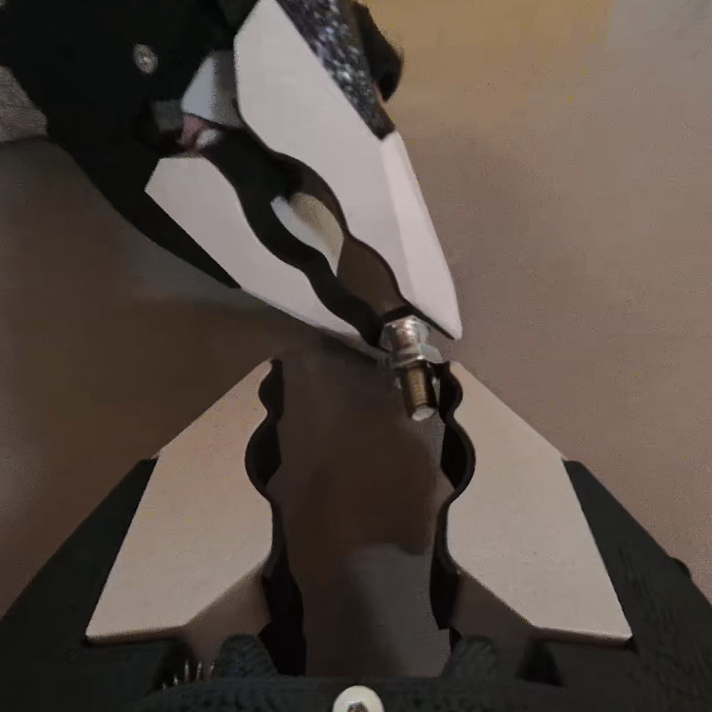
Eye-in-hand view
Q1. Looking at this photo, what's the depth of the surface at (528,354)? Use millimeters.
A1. About 176 mm from the camera.

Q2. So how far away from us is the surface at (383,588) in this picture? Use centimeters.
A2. I'd say 13.5 cm.

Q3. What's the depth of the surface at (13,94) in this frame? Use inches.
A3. Around 7.2 in.

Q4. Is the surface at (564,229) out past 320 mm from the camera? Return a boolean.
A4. false

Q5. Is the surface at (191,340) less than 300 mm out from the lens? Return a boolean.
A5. true

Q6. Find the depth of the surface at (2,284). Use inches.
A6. Around 7.0 in.

